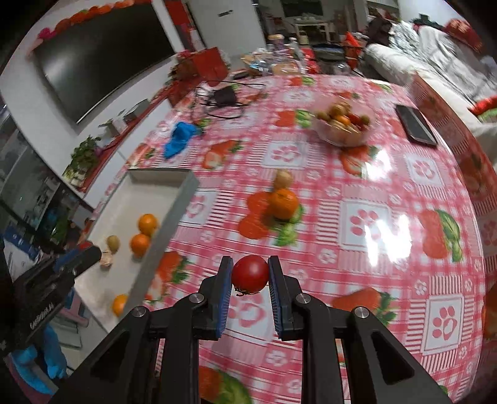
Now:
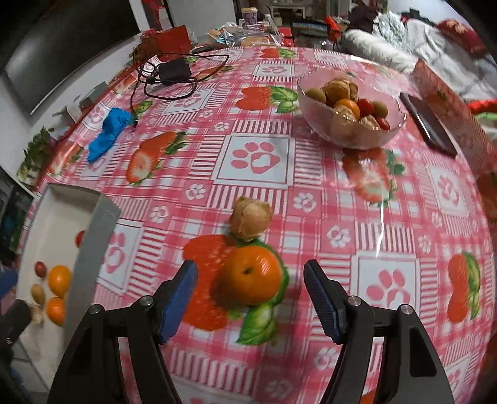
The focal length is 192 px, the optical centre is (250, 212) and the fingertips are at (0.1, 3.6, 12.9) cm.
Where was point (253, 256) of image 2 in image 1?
[283, 192]
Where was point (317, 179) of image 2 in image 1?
[321, 164]
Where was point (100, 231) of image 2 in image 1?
[188, 192]
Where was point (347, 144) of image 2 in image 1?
[341, 144]
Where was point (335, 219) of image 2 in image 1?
[331, 183]
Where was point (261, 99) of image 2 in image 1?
[289, 119]
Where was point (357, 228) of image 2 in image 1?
[344, 187]
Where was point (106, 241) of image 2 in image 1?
[189, 200]
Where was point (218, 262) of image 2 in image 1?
[265, 204]
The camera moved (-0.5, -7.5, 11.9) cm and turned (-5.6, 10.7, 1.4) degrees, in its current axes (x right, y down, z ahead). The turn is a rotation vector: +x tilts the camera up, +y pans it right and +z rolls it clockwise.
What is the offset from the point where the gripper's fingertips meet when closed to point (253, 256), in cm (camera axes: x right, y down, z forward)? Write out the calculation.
Same point in image 1: (283, 192)
Lens distortion: small
Without the rotation = (283, 192) rotated by (5.6, -10.7, -1.4) degrees = (246, 173)
Parallax in y = 173 − 256 = -83 px
Pixels from centre = 173 − 212 = -39 px
Depth = (focal length × move down − pixels from centre × move ahead) ÷ parallax = (192 × (-7.5) − (-39) × 11.9) ÷ (-83) = (-1440 − (-464.1)) ÷ (-83) = -975.9 ÷ (-83) = 11.8 cm
Right of the camera = (x − centre x) × depth ÷ focal length = (253 − 250) × 11.8 ÷ 192 = 0.2 cm
Down from the camera = (y − centre y) × depth ÷ focal length = (256 − 212) × 11.8 ÷ 192 = 2.7 cm
Offset = (right, down, depth) − fingertips = (0.2, 2.7, 11.8) − (0.1, 3.6, 12.9) = (0.1, -0.9, -1.1) cm
If I closed now, would that point be between the fingertips? maybe
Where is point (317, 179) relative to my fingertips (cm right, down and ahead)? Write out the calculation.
Same point in image 1: (321, 164)
Lens distortion: too large to triangulate
Depth ≈ 16.4 cm
Right of the camera ≈ 6.0 cm
Down from the camera ≈ -3.0 cm
Offset = (right, down, depth) − fingertips = (6.0, -3.0, 16.4) − (0.1, 3.6, 12.9) = (5.9, -6.6, 3.5) cm
If I closed now, would that point be between the fingertips? no
